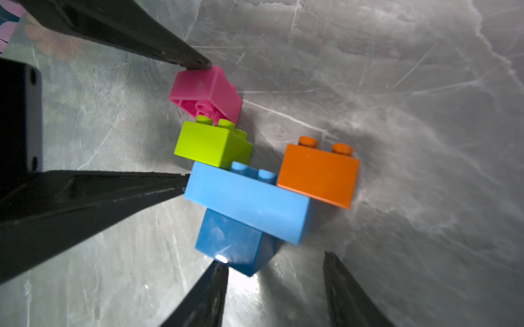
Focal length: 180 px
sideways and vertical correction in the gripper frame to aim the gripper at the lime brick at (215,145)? left: 2.8 centimetres, up: 5.3 centimetres
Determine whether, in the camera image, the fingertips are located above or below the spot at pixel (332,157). below
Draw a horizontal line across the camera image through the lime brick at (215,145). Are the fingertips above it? no
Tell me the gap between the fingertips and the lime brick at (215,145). 6.3 centimetres
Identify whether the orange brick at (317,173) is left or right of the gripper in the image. right
